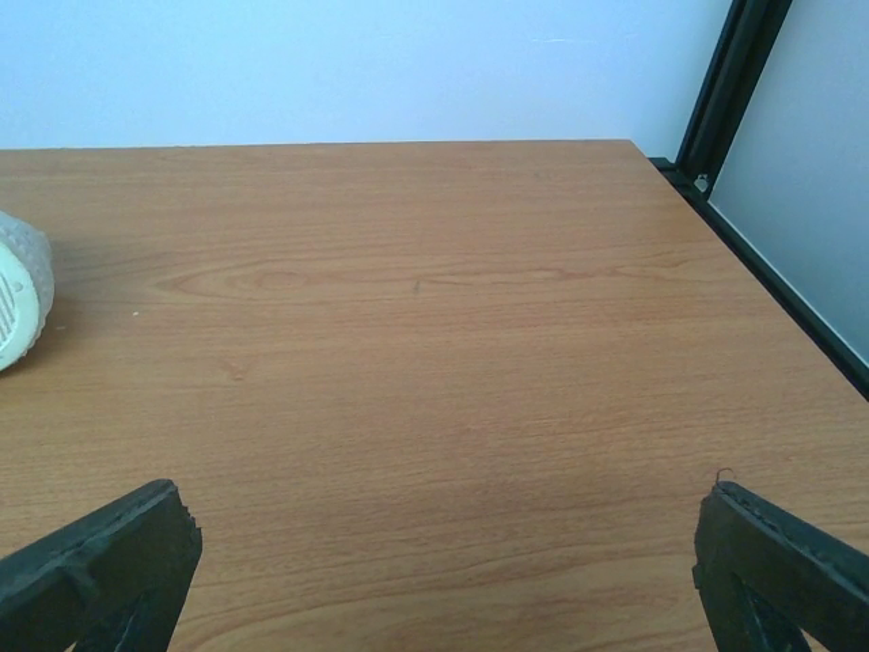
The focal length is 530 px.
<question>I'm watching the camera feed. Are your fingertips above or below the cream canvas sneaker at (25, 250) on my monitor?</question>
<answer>below</answer>
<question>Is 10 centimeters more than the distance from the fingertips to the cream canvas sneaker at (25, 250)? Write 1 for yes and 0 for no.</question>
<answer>0</answer>
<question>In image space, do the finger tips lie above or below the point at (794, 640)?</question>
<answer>above</answer>
